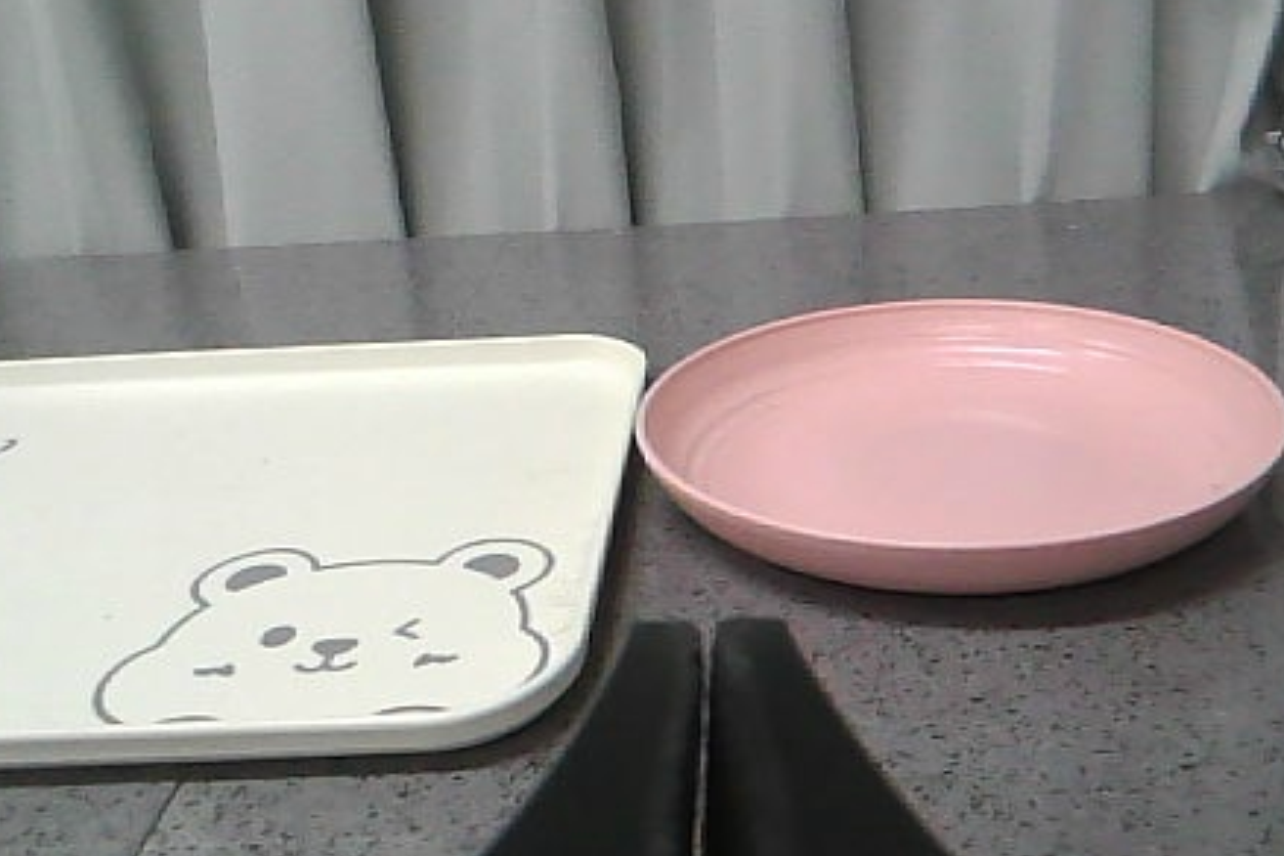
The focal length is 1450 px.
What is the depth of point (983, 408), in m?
0.50
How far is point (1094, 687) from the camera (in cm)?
35.3
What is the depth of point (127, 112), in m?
0.80
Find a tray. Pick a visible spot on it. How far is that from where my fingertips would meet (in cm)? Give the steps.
Where the fingertips would meet: pixel (708, 727), depth ~ 12.0 cm
Tray: pixel (939, 441), depth ~ 48.3 cm
Ahead = object depth - fingertip depth = 48.3 - 12.0 = 36.3 cm
Right of the fingertips ~ 7.7 cm
Down from the fingertips ~ -0.5 cm
Distance = sqrt(ahead**2 + right**2 + down**2) = sqrt(36.3**2 + 7.7**2 + (-0.5)**2) = 37.1 cm
